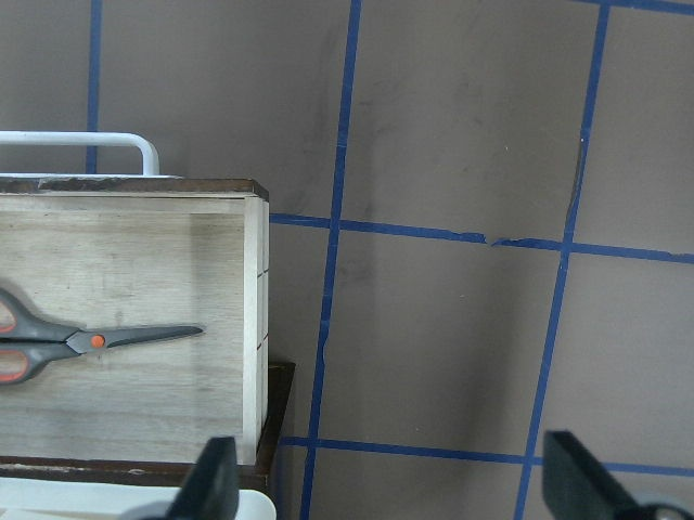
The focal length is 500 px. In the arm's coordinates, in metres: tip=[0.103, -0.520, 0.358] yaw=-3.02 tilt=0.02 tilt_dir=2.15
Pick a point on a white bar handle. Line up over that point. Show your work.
White bar handle: at (8, 138)
Going straight down, the gripper lands at: (359, 279)
Gap right in the image ≈ -0.253 m
Gap up in the image ≈ 0.129 m
Image right, in the arm's axes = (cos(yaw), sin(yaw)) = (cos(-3.02), sin(-3.02)) = (-0.993, -0.121)
Image up, in the arm's axes = (-sin(yaw), cos(yaw)) = (0.121, -0.993)
Move = gap right · image right + gap up · image up = -0.253 · (-0.993, -0.121) + 0.129 · (0.121, -0.993) = (0.267, -0.097) m
New position = tip + move = (0.103, -0.520) + (0.267, -0.097) = (0.370, -0.617) m
Length of the move = √(0.267² + (-0.097)²) = 0.284 m
Lined up already (within 0.02 m)? 0.284 ≥ 0.02, so no
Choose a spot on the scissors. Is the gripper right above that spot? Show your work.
Scissors: at (33, 341)
Going straight down, the gripper lands at: (359, 279)
Gap right in the image ≈ -0.261 m
Gap up in the image ≈ -0.027 m
Image right, in the arm's axes = (cos(yaw), sin(yaw)) = (cos(-3.02), sin(-3.02)) = (-0.993, -0.121)
Image up, in the arm's axes = (-sin(yaw), cos(yaw)) = (0.121, -0.993)
Move = gap right · image right + gap up · image up = -0.261 · (-0.993, -0.121) + (-0.027) · (0.121, -0.993) = (0.256, 0.058) m
New position = tip + move = (0.103, -0.520) + (0.256, 0.058) = (0.359, -0.462) m
Length of the move = √(0.256² + 0.058²) = 0.262 m
Lined up (within 0.02 m)? 0.262 ≥ 0.02, so no
